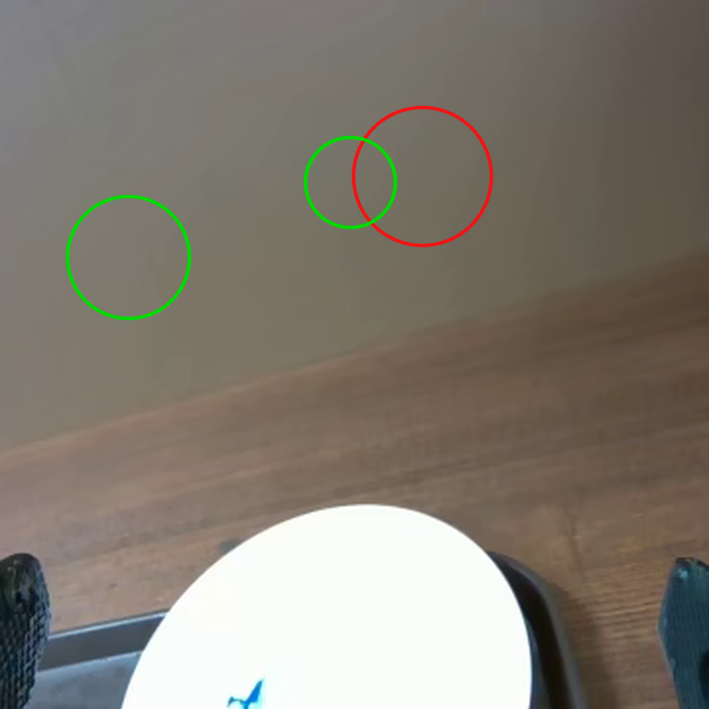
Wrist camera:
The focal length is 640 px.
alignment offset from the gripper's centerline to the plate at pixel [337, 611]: 0.4 in to the left / 7.1 in down
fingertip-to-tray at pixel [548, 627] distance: 9.1 in
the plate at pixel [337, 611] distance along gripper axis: 6.6 in
